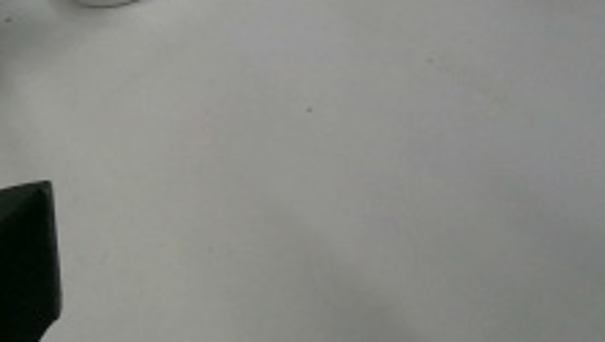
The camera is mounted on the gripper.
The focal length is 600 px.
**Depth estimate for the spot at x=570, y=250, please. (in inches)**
About 8.1 in

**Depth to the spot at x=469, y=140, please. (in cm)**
About 24.0 cm

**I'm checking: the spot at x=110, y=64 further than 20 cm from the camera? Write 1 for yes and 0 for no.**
1

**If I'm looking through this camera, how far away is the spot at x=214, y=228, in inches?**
About 9.6 in

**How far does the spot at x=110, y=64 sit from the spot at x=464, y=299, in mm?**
About 218 mm

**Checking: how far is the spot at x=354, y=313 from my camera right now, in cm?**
About 21.1 cm

